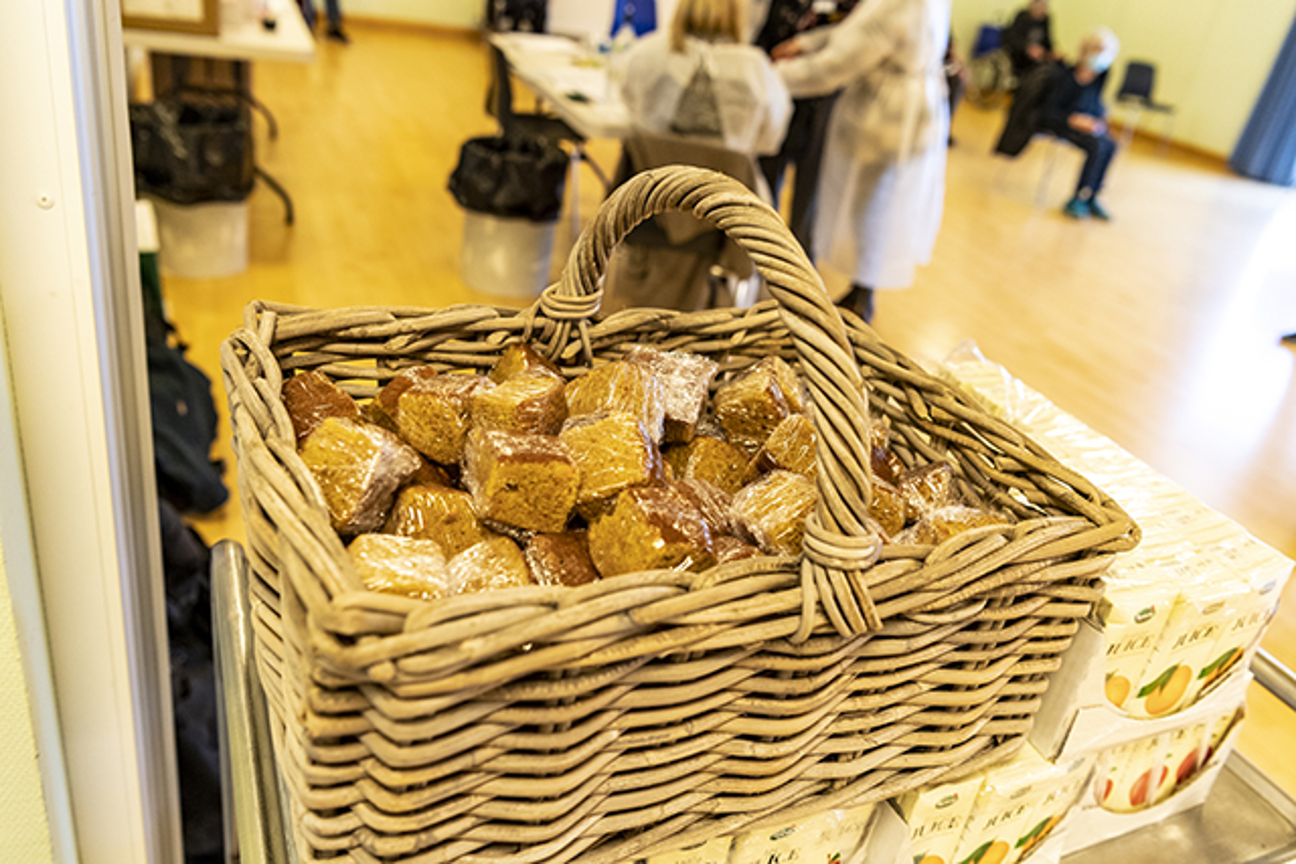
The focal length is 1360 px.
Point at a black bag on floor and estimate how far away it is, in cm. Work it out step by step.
Position in the image: (183, 432)
Endpoints: (165, 342), (199, 512)
Apparent size = √((199 - 165)² + (512 - 342)²) = 173 px
Actual size ≈ 30.1 cm
Depth = focal length × actual size / apparent size = 1360 × 30.1 / 173 = 236.6 cm
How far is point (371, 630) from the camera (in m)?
0.96
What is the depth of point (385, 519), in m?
1.19
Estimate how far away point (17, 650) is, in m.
1.24
